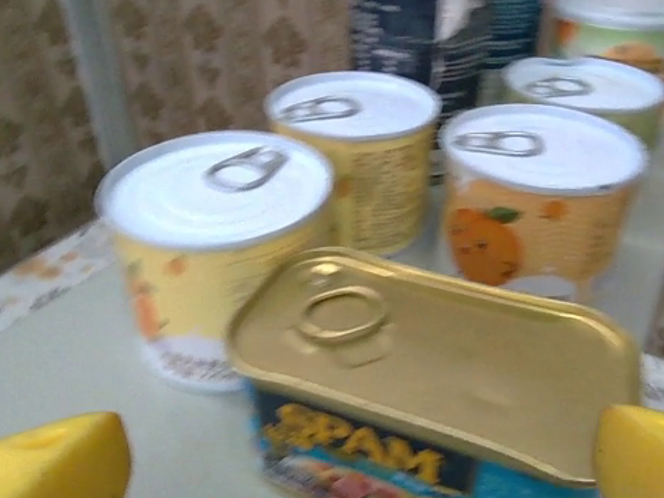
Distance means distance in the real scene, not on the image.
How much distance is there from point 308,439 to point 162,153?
4.64 inches

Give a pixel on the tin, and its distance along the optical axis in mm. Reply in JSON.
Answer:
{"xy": [437, 408], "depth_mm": 125}

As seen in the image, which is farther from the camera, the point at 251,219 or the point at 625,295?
the point at 625,295

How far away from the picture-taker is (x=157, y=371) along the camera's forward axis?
19.8cm

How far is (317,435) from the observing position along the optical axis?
13.8 centimetres

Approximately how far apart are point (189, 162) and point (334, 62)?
0.544 meters

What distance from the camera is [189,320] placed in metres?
0.176

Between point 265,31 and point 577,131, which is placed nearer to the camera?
point 577,131

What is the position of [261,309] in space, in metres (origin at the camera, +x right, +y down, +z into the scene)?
(-0.019, 0.017, 0.154)

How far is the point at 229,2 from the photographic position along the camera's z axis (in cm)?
73.1

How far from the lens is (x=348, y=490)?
0.478ft

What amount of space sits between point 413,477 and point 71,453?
0.265 ft

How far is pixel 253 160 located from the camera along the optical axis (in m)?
0.199

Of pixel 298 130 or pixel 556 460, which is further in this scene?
pixel 298 130

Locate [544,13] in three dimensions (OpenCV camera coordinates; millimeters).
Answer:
(128, -142, 319)

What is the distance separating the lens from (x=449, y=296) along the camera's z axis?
0.505ft

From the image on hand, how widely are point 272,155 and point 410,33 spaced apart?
0.102 meters

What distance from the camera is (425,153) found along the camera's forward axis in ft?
0.760
